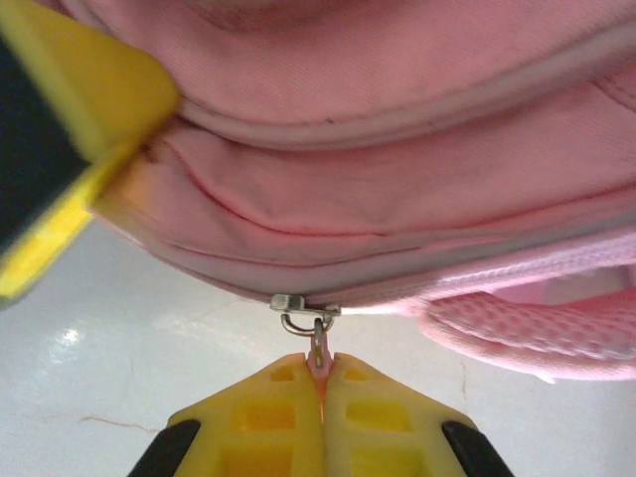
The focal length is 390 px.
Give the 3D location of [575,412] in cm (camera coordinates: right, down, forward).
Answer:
(10.2, 6.9, 15.1)

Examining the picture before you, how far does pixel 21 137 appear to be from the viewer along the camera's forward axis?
0.069m

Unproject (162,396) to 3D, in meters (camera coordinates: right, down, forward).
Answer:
(-0.070, 0.073, 0.177)

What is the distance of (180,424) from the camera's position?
0.063m

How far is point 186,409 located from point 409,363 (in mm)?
112

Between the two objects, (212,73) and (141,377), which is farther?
(141,377)

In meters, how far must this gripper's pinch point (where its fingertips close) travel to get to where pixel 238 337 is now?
0.084

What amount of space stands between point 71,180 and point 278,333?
111mm

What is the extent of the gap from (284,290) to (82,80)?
6.8cm

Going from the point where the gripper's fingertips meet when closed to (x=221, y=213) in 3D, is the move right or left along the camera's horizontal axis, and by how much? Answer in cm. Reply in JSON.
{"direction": "left", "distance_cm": 2.9}

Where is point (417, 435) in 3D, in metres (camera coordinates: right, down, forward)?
(0.016, 0.031, 0.060)

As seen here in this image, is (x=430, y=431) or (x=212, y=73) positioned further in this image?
(x=212, y=73)

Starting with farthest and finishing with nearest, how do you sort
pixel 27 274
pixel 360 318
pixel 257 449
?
pixel 360 318 > pixel 27 274 > pixel 257 449

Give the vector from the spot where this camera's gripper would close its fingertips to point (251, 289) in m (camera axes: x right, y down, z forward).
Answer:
(-0.020, -0.019, 0.018)

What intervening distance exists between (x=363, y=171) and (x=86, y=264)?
13.8cm

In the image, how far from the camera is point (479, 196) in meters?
0.104

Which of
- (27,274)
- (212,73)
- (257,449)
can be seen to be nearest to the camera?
(257,449)

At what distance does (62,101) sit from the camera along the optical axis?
0.073 metres

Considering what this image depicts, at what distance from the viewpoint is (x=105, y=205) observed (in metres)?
0.108

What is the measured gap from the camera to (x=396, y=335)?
15.9 cm

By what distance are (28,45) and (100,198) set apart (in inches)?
1.75

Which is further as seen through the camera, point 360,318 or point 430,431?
point 360,318

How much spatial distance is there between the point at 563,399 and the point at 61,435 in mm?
225

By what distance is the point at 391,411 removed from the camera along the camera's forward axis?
71 millimetres

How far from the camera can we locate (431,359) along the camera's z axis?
0.158m

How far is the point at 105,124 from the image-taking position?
0.080 m

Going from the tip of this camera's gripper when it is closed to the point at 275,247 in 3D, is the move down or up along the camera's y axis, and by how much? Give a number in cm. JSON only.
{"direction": "up", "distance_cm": 3.1}
